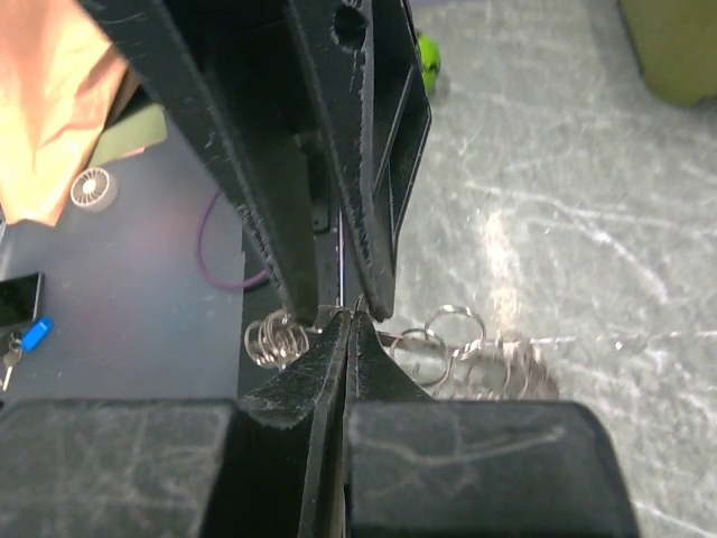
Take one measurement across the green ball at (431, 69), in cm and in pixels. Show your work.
Real size ≈ 6.2 cm
Endpoints: (427, 36), (434, 88)
Size in the image = √((434 - 427)² + (88 - 36)²) = 52 px
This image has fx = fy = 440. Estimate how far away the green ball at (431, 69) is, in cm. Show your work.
Depth = focal length × real size / size in the image = 440 × 6.2 / 52 = 52.5 cm
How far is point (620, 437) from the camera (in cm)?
42.0
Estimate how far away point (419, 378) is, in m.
0.471
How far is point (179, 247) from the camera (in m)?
0.575
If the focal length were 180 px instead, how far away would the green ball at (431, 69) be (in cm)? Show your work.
Depth = focal length × real size / size in the image = 180 × 6.2 / 52 = 21.5 cm
